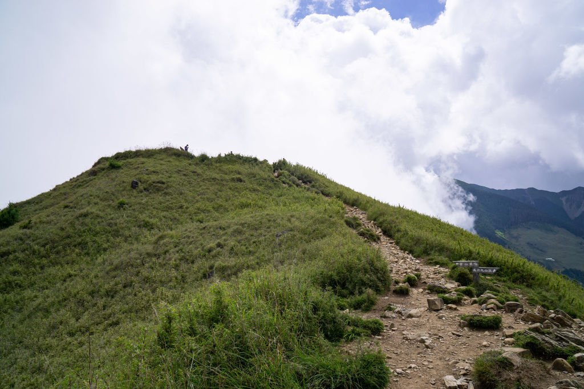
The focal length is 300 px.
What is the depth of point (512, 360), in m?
4.20
